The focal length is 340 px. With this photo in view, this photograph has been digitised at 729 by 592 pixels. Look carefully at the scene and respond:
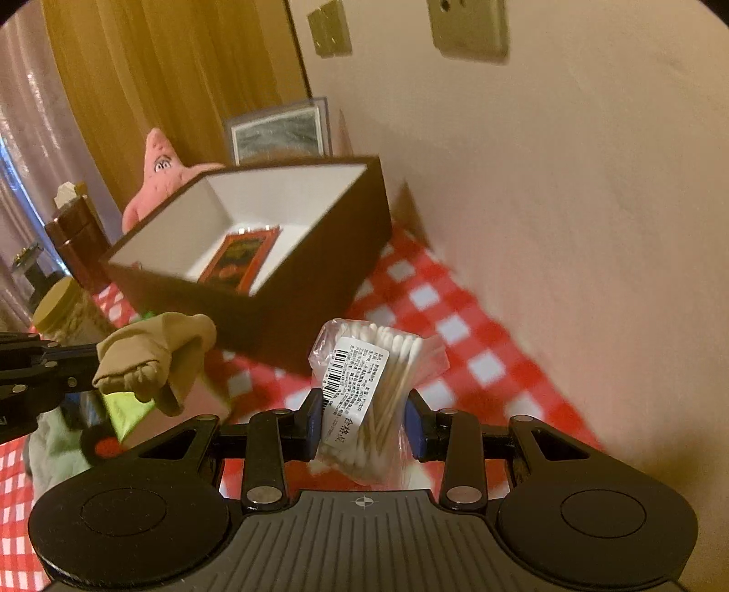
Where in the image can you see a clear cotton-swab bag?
[374, 391]

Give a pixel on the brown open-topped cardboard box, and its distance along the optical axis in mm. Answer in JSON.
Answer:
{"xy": [291, 254], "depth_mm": 269}

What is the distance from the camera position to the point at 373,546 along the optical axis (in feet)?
0.160

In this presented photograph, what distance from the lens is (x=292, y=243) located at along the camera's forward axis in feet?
1.617

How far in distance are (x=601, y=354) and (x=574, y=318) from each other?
34mm

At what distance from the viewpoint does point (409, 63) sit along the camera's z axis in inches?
10.65

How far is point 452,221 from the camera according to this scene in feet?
1.139

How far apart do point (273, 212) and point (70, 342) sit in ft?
1.221

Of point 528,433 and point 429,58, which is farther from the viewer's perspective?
point 429,58

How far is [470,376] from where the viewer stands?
11.52 inches

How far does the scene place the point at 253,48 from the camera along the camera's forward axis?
52.1 centimetres

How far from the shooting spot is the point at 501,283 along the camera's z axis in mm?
302

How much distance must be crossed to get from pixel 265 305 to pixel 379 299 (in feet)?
0.521

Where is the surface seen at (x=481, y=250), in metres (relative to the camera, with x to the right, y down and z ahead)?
(0.114, -0.062, 0.314)

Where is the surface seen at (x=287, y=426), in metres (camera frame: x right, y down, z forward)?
(-0.024, 0.036, 0.103)

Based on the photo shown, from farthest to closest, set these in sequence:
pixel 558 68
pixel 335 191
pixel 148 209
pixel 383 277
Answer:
pixel 148 209 > pixel 335 191 > pixel 383 277 > pixel 558 68

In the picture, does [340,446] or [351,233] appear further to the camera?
[351,233]

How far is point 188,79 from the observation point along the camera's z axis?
1.678 feet
